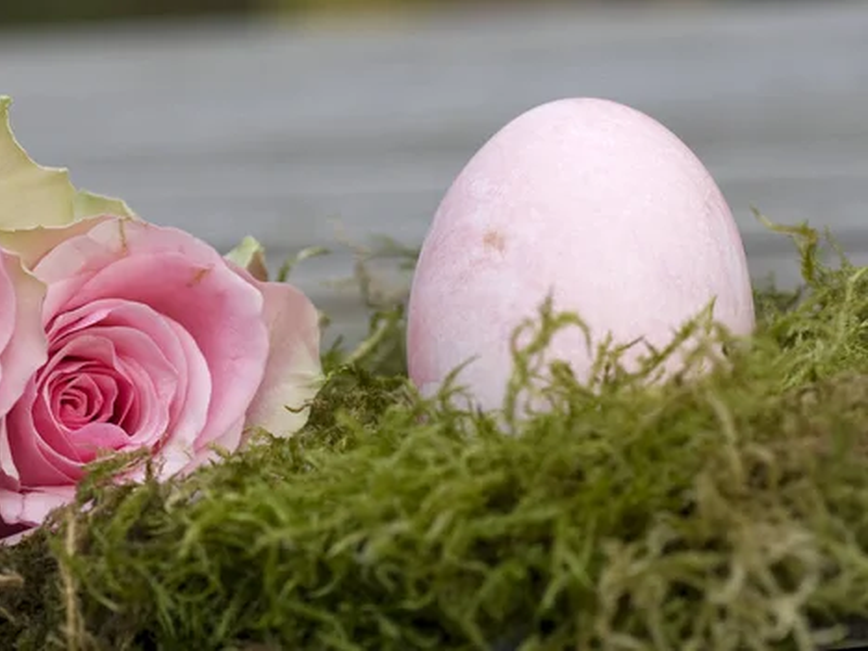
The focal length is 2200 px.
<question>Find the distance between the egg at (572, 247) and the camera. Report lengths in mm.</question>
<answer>276 mm</answer>
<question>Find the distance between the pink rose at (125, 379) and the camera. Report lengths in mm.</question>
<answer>286 mm</answer>
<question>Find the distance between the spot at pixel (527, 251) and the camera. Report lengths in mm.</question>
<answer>277 mm</answer>
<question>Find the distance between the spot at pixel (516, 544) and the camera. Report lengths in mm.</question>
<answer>236 mm</answer>
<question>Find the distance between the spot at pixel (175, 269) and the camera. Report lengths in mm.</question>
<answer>290 mm</answer>
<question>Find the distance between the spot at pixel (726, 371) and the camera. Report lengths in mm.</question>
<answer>249 mm</answer>
